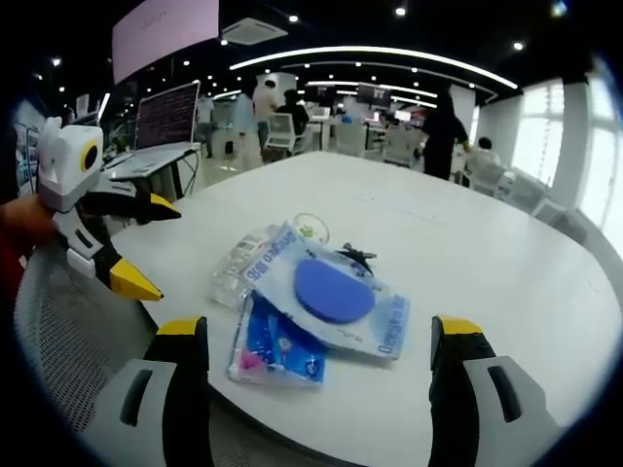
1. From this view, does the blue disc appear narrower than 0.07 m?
no
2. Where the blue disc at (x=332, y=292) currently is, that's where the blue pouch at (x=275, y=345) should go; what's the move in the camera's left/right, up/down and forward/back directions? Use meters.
right 0.060 m, then up 0.037 m, then forward 0.068 m
